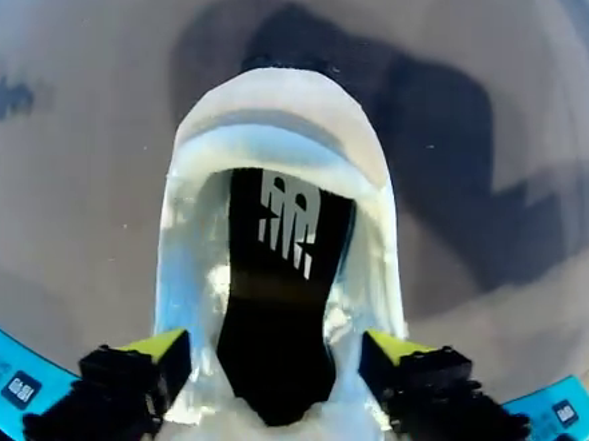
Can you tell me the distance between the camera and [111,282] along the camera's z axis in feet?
0.641

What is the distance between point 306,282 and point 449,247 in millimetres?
117

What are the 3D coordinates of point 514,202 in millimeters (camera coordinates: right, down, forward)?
(175, -15, 173)

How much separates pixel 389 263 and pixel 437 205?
10.5 cm

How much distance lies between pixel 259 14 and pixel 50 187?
0.212 m

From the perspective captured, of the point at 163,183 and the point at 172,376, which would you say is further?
the point at 163,183

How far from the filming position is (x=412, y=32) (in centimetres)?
14.1

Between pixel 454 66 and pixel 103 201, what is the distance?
26.6 cm

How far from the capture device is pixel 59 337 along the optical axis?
0.730 feet

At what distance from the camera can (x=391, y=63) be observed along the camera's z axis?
148 millimetres

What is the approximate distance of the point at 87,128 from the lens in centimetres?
15.8

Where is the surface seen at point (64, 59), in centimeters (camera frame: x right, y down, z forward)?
(-17.8, -13.0, 13.9)

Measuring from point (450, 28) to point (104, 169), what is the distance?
0.861ft

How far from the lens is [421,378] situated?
64mm

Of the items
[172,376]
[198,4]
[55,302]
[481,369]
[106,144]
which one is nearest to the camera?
[172,376]

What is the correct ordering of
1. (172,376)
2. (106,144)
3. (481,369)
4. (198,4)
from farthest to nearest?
1. (481,369)
2. (106,144)
3. (198,4)
4. (172,376)

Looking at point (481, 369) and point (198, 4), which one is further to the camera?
point (481, 369)

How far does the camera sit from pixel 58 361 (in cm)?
23.9

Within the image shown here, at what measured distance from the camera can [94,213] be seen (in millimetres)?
177

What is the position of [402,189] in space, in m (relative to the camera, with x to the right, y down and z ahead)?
(0.070, -0.020, 0.172)

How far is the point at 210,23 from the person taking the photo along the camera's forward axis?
0.140m

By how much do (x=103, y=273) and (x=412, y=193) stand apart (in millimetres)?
243

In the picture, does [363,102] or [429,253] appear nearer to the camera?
[363,102]
